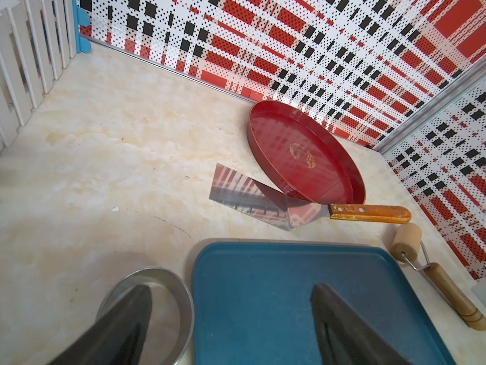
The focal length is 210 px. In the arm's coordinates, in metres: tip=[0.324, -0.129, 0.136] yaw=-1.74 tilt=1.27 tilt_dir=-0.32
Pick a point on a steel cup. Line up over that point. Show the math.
Steel cup: at (155, 269)
Going straight down, the gripper lands at: (169, 338)
Error right in the picture ≈ -0.027 m
Error up in the picture ≈ 0.039 m
Picture right, in the arm's axes = (cos(yaw), sin(yaw)) = (cos(-1.74), sin(-1.74)) = (-0.168, -0.986)
Picture up, in the arm's axes = (-sin(yaw), cos(yaw)) = (0.986, -0.168)
Move = error right * picture right + error up * picture up = -0.027 * (-0.168, -0.986) + 0.039 * (0.986, -0.168) = (0.043, 0.020) m
Target = tip + move = (0.324, -0.129) + (0.043, 0.020) = (0.367, -0.109) m
Distance to move = sqrt(0.043^2 + 0.020^2) = 0.047 m
Lined up before moving (within 0.02 m)? 0.047 >= 0.02, so no
